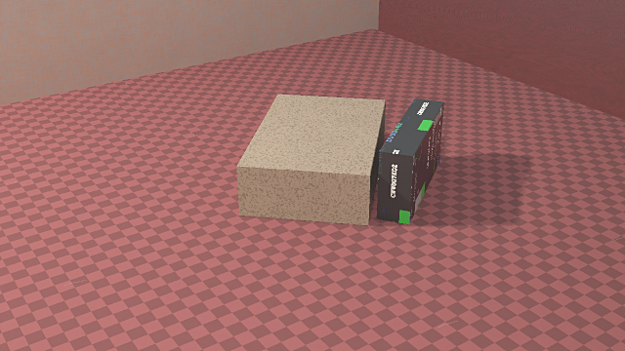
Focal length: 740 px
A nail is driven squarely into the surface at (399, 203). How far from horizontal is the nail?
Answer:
About 0°.
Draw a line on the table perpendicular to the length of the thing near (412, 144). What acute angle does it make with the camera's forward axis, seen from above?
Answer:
About 70°.
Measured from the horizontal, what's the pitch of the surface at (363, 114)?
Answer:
About 0°.
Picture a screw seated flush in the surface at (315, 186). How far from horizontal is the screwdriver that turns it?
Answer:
About 0°.
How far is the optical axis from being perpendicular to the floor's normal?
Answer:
About 27°.
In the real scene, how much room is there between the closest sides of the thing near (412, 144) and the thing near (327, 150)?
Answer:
About 0.7 cm.
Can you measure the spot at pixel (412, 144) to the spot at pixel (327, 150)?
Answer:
About 9.2 cm.
